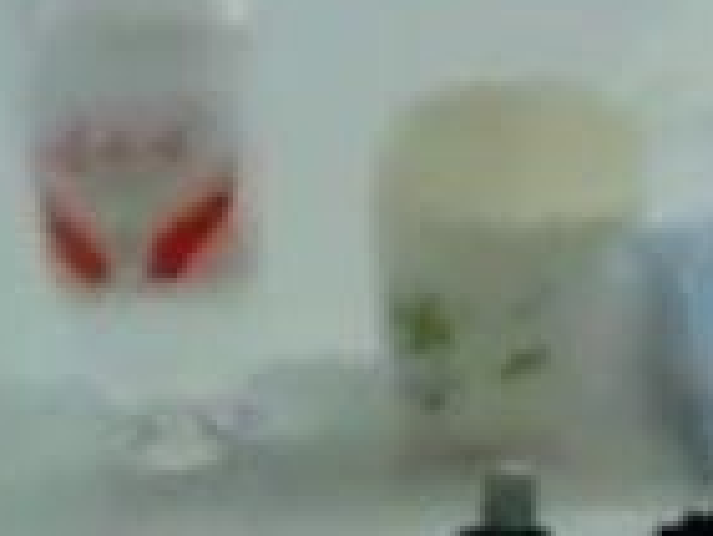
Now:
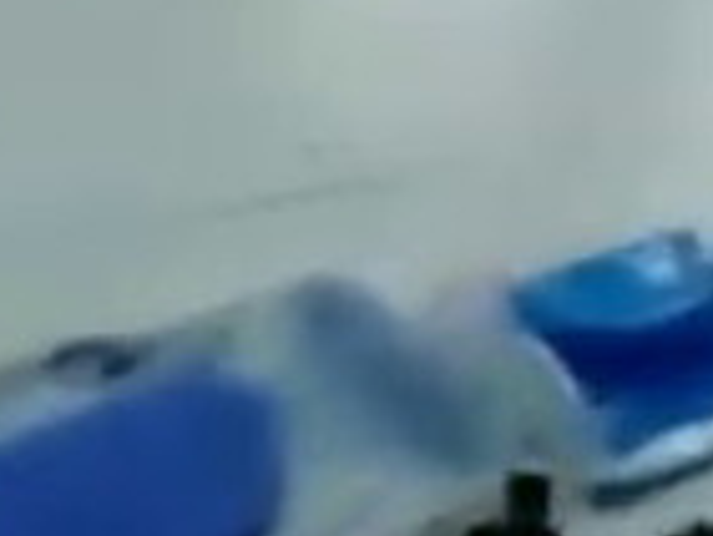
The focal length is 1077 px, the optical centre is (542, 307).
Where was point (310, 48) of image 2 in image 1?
out of view
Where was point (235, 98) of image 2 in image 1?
out of view
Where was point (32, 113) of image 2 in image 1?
out of view
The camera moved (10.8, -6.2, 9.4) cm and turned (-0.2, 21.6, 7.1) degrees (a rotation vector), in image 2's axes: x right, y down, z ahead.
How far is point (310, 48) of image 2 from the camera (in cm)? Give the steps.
In image 1: out of view, so can't triangulate
Depth by eye ≈ 58.2 cm
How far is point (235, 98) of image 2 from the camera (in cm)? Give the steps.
In image 1: out of view, so can't triangulate
Depth by eye ≈ 51.3 cm
